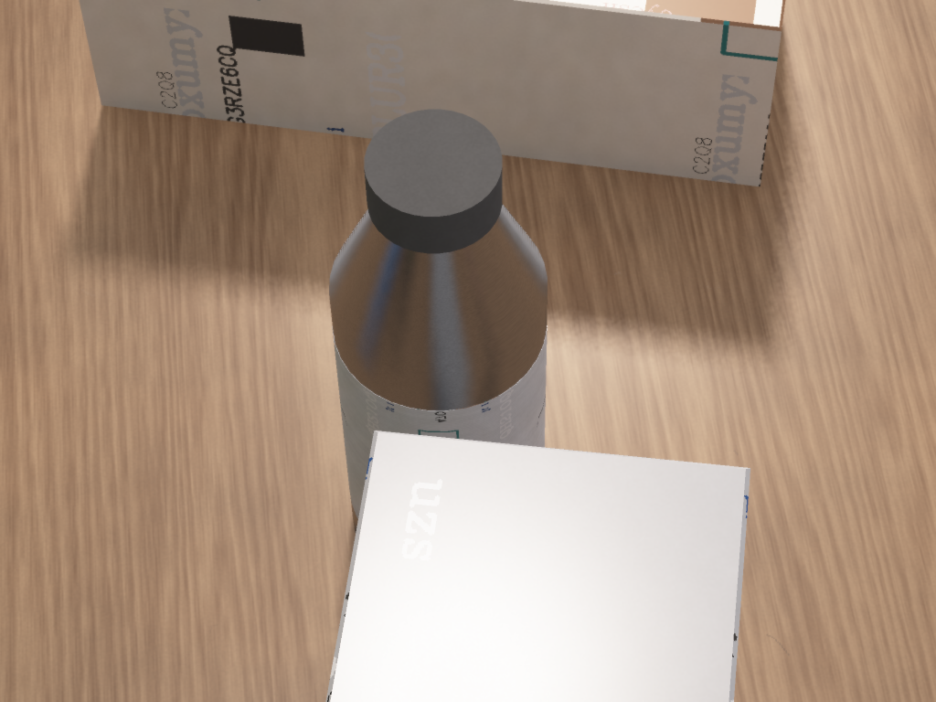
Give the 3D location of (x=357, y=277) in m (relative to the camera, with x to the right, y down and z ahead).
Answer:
(-0.025, -0.017, 0.540)

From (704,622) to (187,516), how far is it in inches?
11.28

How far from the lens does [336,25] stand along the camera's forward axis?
67.3 cm

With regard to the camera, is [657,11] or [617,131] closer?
[657,11]

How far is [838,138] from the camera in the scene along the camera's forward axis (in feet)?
2.331

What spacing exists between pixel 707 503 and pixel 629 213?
1.032 ft

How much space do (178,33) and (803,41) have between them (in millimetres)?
191

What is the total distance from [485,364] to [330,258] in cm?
15.5

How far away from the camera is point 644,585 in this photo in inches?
14.95

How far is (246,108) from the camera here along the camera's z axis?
710 millimetres

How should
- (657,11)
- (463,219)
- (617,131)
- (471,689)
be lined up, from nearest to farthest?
(471,689) → (463,219) → (657,11) → (617,131)

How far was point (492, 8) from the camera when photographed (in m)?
0.657

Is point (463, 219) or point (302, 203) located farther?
point (302, 203)

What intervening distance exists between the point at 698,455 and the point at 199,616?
0.141m

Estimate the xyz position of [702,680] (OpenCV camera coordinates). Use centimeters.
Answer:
(3.6, 5.1, 37.0)

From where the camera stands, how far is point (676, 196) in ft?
2.294

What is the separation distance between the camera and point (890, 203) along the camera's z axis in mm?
696

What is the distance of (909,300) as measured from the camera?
0.677 meters

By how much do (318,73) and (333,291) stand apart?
0.509 ft

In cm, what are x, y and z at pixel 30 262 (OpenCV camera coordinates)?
(-12.6, -2.5, 68.9)

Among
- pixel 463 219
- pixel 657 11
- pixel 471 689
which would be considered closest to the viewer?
pixel 471 689

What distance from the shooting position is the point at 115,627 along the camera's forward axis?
621 millimetres
